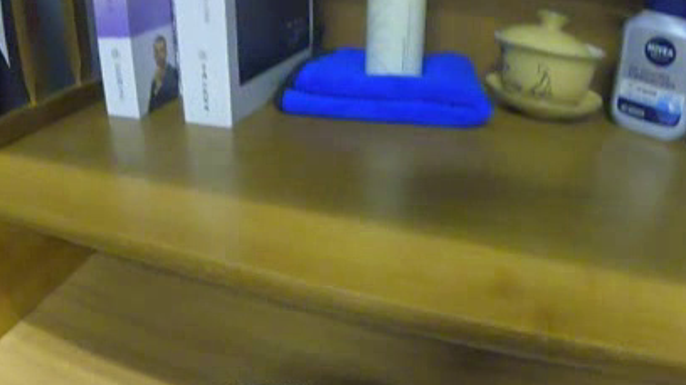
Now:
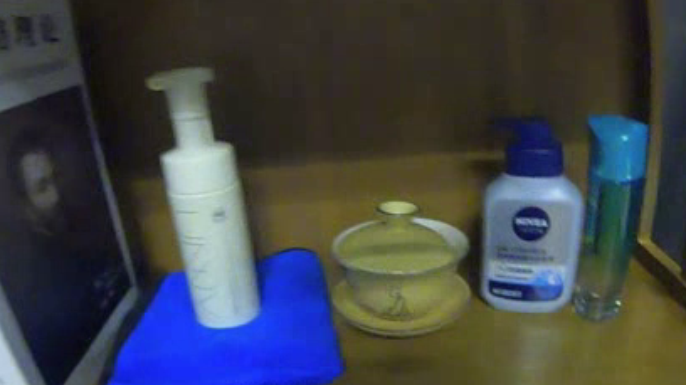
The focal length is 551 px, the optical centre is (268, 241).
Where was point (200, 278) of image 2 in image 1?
[379, 31]
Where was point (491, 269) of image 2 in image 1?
[622, 86]
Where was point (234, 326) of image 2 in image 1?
[399, 75]
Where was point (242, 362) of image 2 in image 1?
[406, 92]
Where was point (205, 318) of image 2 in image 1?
[374, 67]
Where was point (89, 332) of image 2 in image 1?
[275, 58]
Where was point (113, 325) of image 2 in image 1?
[294, 61]
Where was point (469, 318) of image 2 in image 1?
[595, 124]
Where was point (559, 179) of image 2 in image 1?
out of view
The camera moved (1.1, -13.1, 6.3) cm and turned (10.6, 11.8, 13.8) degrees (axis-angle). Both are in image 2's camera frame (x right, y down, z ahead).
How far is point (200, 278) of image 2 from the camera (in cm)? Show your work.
Same point in image 1: (379, 31)
Lens distortion: too large to triangulate
Depth by eye: about 33.2 cm
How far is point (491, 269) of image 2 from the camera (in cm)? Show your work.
Same point in image 1: (622, 86)
Lens distortion: too large to triangulate
Depth by eye: about 32.6 cm
